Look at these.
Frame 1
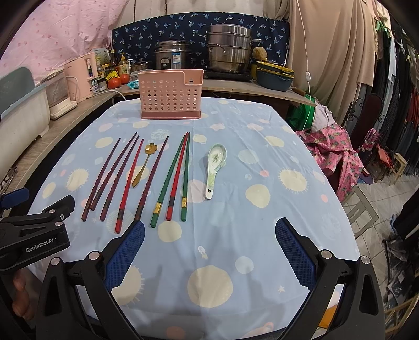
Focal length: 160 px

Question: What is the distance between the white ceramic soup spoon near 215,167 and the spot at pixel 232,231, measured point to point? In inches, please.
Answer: 5.2 in

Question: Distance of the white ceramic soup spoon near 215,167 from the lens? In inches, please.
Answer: 12.0 in

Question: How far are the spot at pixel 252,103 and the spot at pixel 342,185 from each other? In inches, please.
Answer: 26.5 in

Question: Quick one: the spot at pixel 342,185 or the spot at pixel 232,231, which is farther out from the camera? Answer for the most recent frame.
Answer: the spot at pixel 342,185

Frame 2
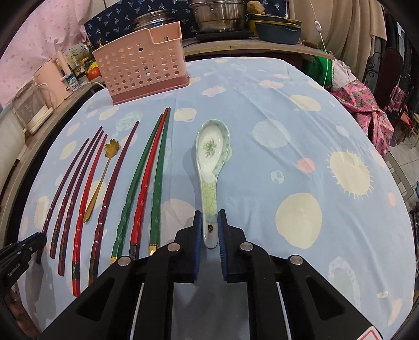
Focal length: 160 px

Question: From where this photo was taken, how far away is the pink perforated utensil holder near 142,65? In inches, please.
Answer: 9.4 in

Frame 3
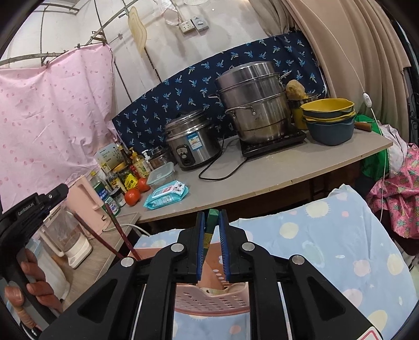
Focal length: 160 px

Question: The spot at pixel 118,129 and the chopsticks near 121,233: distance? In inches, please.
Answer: 42.8 in

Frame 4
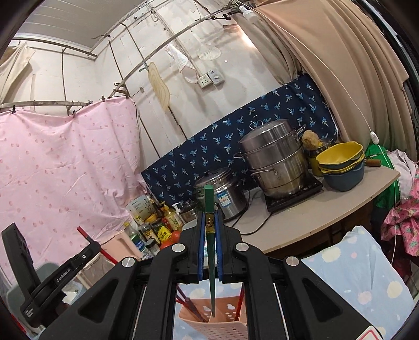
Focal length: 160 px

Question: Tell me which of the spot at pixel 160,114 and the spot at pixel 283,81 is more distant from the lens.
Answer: the spot at pixel 160,114

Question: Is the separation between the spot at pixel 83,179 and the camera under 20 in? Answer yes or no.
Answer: no

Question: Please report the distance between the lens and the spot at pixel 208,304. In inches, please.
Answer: 10.7 in

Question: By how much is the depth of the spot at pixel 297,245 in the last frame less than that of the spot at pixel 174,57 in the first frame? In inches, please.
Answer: 8.5 in

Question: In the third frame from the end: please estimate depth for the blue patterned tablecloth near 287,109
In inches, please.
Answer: 7.9 in

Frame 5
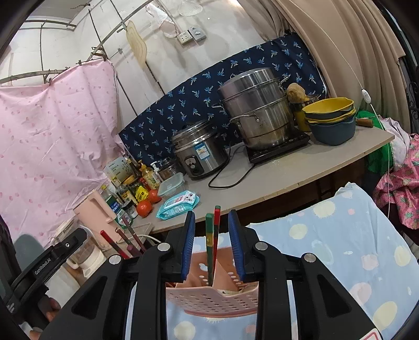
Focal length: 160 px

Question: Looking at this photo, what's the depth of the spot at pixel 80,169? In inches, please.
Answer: 28.5 in

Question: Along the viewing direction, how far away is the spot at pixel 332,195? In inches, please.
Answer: 22.2 in

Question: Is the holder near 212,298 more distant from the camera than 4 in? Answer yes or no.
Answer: yes

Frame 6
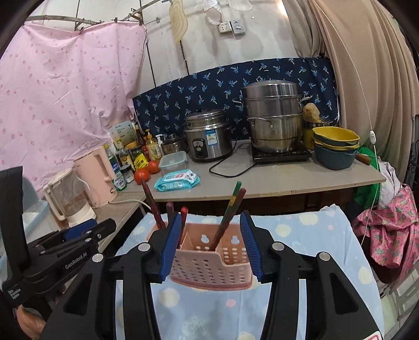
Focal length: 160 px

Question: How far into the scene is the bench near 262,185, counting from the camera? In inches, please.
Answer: 22.4 in

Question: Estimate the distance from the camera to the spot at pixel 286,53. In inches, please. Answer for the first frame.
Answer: 34.0 in

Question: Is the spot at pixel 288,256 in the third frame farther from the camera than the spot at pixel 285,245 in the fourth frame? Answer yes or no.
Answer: no

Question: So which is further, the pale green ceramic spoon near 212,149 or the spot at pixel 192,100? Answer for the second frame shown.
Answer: the spot at pixel 192,100

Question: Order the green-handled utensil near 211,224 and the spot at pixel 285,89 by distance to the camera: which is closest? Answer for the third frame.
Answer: the green-handled utensil near 211,224

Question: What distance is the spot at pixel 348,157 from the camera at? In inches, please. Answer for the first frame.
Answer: 27.0 in

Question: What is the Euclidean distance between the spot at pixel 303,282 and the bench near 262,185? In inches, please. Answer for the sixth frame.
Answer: 14.8 in

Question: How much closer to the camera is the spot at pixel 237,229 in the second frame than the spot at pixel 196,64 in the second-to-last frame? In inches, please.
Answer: 31.8 in

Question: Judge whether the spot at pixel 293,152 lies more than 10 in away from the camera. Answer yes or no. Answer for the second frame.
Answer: no

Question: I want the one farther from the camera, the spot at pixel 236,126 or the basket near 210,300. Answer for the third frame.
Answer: the spot at pixel 236,126

